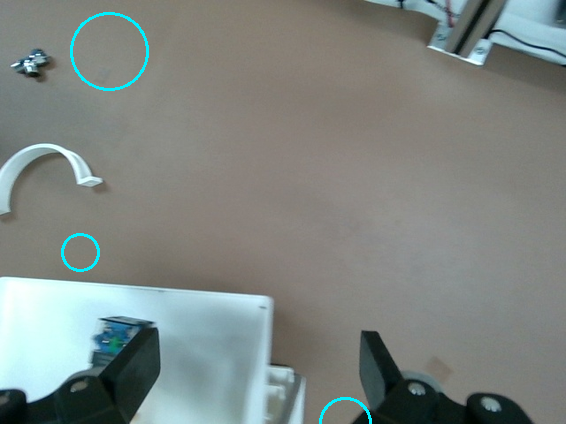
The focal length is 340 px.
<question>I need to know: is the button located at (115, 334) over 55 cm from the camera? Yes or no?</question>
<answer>no</answer>
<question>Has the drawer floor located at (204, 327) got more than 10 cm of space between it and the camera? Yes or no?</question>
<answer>yes</answer>
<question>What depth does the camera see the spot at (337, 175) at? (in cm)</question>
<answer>50.3 cm.</answer>
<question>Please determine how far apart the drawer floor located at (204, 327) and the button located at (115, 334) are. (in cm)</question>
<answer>My estimate is 6.9 cm.</answer>
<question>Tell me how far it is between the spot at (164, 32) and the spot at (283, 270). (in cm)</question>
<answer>The distance is about 45.5 cm.</answer>
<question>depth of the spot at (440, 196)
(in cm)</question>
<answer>I'd estimate 47.7 cm.</answer>
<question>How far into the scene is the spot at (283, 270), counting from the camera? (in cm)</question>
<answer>49.3 cm, roughly.</answer>
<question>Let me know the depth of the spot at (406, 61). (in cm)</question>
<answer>It's 51.4 cm away.</answer>
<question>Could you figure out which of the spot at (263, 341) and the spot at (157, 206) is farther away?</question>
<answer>the spot at (157, 206)</answer>
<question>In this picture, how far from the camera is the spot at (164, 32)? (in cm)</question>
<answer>Depth: 58.5 cm.</answer>
